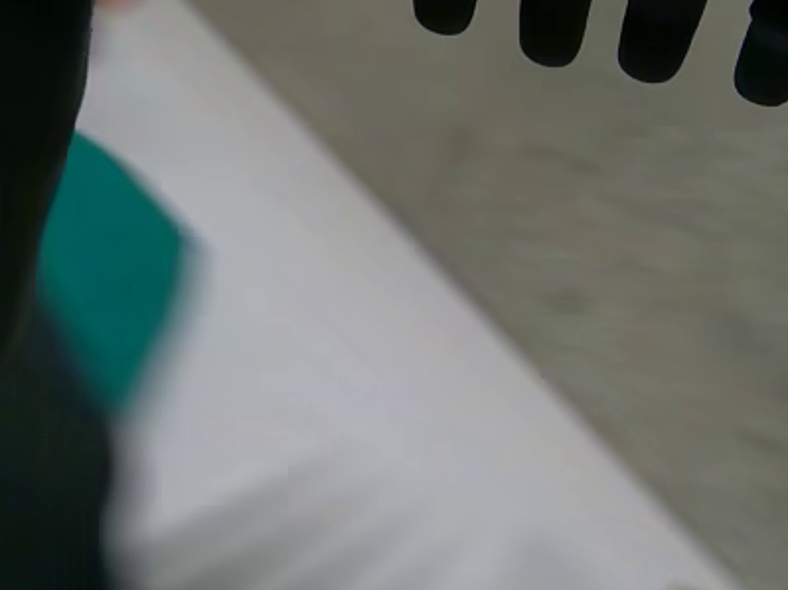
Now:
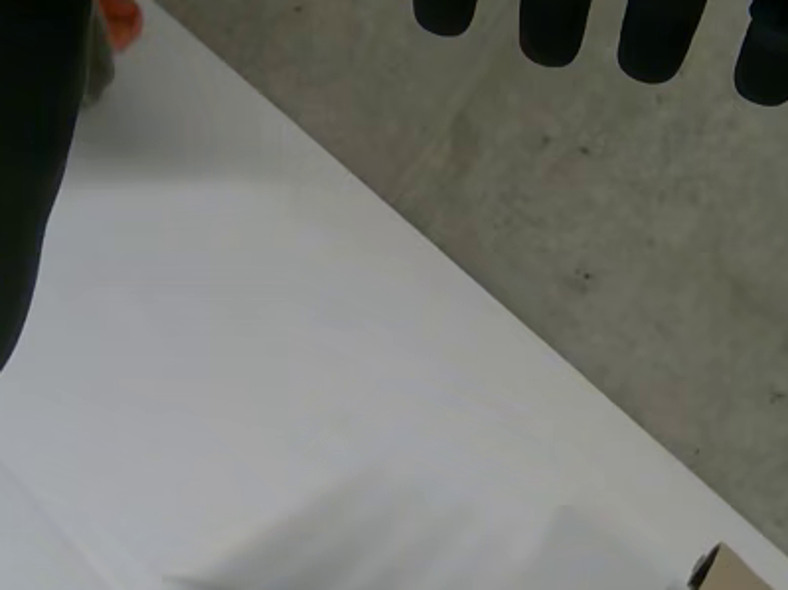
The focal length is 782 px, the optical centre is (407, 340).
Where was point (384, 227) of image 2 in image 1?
[365, 229]
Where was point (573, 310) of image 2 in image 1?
[557, 332]
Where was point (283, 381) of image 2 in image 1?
[236, 372]
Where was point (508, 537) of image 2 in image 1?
[468, 564]
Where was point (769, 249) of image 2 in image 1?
[765, 283]
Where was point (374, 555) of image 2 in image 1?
[316, 570]
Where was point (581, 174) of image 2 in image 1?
[576, 190]
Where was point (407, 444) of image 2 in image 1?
[367, 453]
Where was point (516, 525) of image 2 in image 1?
[478, 551]
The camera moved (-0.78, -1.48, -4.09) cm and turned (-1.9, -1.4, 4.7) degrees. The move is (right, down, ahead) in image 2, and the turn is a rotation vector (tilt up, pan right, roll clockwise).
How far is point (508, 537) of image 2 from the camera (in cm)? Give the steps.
Match in image 1: (468, 564)
Lens distortion: small
Without the rotation = (468, 564) rotated by (1.9, 1.4, -4.7) degrees = (504, 530)
Parallax in y = 530 − 537 = -7 px, too small to triangulate
Estimated depth ≈ 48.3 cm
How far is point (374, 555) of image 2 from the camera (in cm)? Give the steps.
Match in image 1: (316, 570)
Lens distortion: small
Without the rotation = (316, 570) rotated by (1.9, 1.4, -4.7) degrees = (354, 547)
Parallax in x = 354 − 374 = -20 px
Pixels from centre = 354 − 407 = -53 px
Depth = (focal length × move right − pixels from centre × move ahead) ÷ parallax = (782 × (-0.78) − (-53) × (-4.09)) ÷ (-20) = (-609.96 − 216.77) ÷ (-20) = -826.73 ÷ (-20) = 41.3 cm
